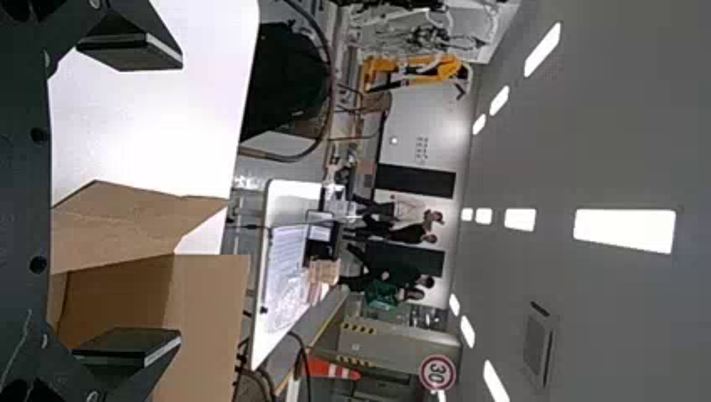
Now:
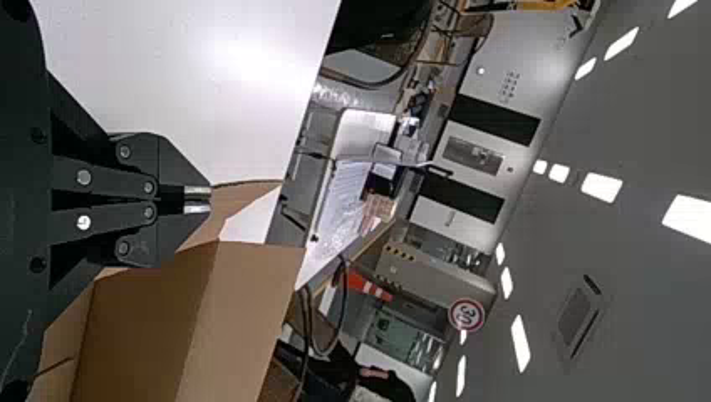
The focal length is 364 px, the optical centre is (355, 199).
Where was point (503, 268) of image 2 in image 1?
[461, 318]
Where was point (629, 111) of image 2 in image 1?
[522, 151]
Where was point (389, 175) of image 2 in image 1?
[326, 237]
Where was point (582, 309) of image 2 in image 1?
[538, 334]
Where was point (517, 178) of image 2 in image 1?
[450, 229]
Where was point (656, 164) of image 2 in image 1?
[555, 189]
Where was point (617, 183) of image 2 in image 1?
[532, 212]
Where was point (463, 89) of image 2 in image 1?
[382, 159]
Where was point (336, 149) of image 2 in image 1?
[269, 218]
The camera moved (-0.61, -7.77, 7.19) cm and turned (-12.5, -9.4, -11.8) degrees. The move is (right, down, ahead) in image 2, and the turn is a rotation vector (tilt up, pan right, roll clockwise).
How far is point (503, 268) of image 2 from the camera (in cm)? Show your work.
Match in image 1: (461, 318)
Lens distortion: small
Without the rotation = (461, 318) rotated by (12.5, 9.4, 11.8) degrees = (502, 264)
Disparity in y = 264 − 268 = -4 px, too small to triangulate
Depth ≈ 793.3 cm
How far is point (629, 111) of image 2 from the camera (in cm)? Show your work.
Match in image 1: (522, 151)
Lens distortion: small
Without the rotation = (522, 151) rotated by (12.5, 9.4, 11.8) degrees = (627, 106)
Disparity in y = 106 − 111 = -5 px, too small to triangulate
Depth ≈ 471.3 cm
